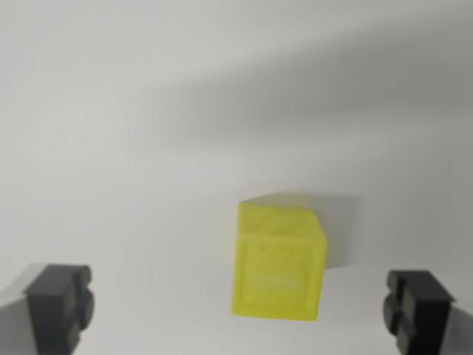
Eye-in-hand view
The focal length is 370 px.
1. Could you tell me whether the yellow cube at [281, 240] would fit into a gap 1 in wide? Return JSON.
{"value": false}
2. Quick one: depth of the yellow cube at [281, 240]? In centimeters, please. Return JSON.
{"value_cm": 22.1}
